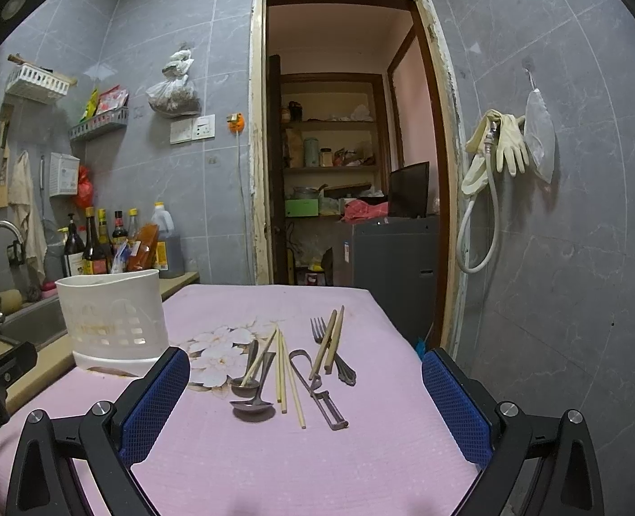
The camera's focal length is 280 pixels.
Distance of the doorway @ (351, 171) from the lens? 213.8 centimeters
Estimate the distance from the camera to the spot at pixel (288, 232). 218.4 centimeters
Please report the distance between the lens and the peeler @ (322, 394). 26.3 centimeters
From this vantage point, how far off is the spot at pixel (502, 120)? 63.4 centimeters
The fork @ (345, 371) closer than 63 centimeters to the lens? yes
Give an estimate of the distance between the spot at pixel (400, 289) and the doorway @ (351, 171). 118.2 centimeters
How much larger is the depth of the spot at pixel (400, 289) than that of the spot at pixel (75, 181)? 62.5 centimeters
